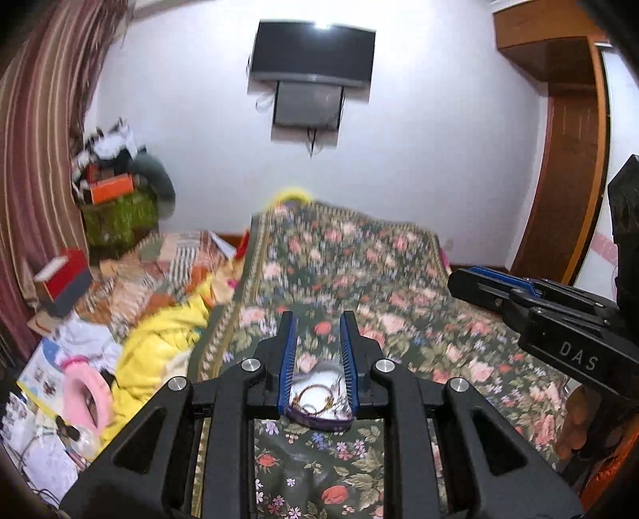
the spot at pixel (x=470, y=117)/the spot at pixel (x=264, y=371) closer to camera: the spot at pixel (x=264, y=371)
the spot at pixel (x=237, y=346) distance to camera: 0.35m
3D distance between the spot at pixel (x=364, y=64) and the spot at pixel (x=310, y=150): 0.68m
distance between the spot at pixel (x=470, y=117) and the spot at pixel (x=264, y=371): 2.02m
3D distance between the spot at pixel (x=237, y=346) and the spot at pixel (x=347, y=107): 1.49m
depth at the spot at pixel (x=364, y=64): 1.14m
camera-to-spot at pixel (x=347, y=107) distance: 1.33m
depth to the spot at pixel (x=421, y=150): 1.48m
